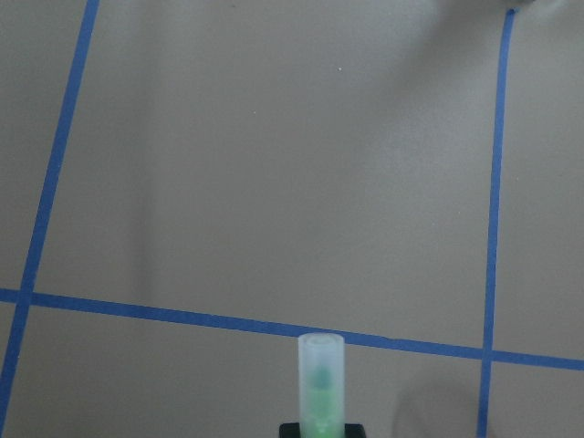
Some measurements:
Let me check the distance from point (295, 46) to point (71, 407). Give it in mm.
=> 363 mm
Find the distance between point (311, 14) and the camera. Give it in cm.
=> 40.6 cm
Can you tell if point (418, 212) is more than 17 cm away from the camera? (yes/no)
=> yes
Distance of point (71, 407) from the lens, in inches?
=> 13.0 in
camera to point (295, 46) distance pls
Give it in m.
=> 0.399 m
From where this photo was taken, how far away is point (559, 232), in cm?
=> 42.5 cm
